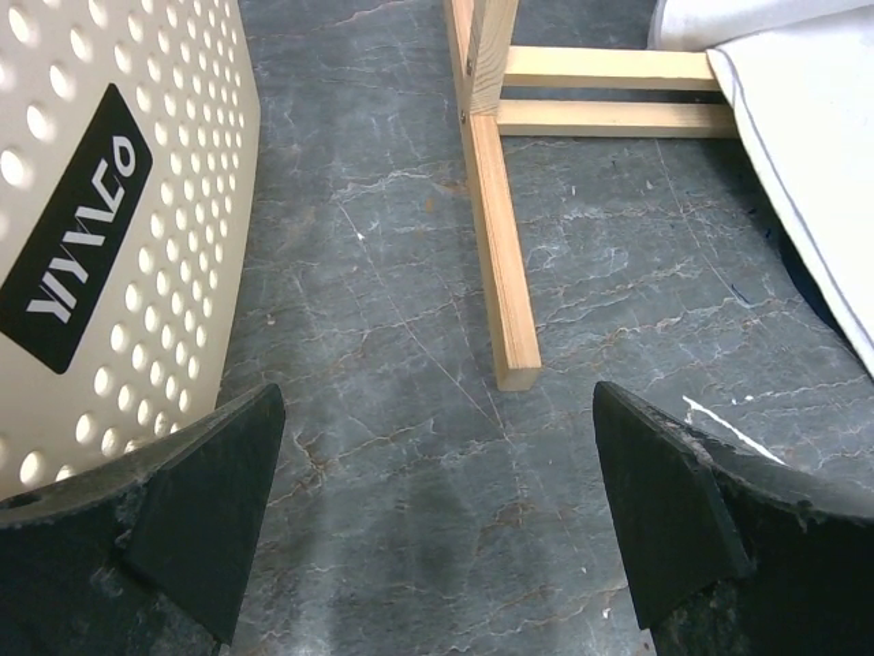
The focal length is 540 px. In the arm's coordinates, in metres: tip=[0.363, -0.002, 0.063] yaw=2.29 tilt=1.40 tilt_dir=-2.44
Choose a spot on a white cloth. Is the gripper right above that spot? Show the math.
White cloth: at (790, 60)
Going straight down, the gripper lands at: (427, 447)
Gap right in the picture ≈ 0.150 m
Gap up in the picture ≈ 0.150 m
Picture right, in the arm's axes = (cos(yaw), sin(yaw)) = (cos(2.29), sin(2.29)) = (-0.659, 0.752)
Picture up, in the arm's axes = (-sin(yaw), cos(yaw)) = (-0.752, -0.659)
Move = gap right × picture right + gap up × picture up = 0.150 × (-0.659, 0.752) + 0.150 × (-0.752, -0.659) = (-0.212, 0.014) m
Goal = tip + move = (0.363, -0.002) + (-0.212, 0.014) = (0.151, 0.012) m
Distance to move = √((-0.212)² + 0.014²) = 0.212 m
Lined up (within 0.02 m)? 0.212 ≥ 0.02, so no
